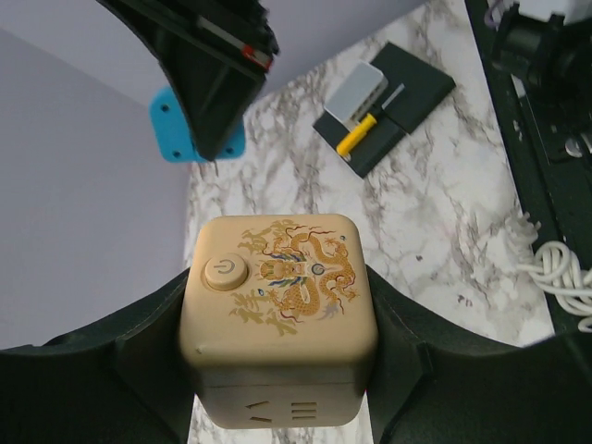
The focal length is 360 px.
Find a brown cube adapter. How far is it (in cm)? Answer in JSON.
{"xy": [278, 332], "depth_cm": 9.6}
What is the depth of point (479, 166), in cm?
50.5
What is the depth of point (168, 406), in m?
0.098
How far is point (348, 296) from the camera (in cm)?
10.3
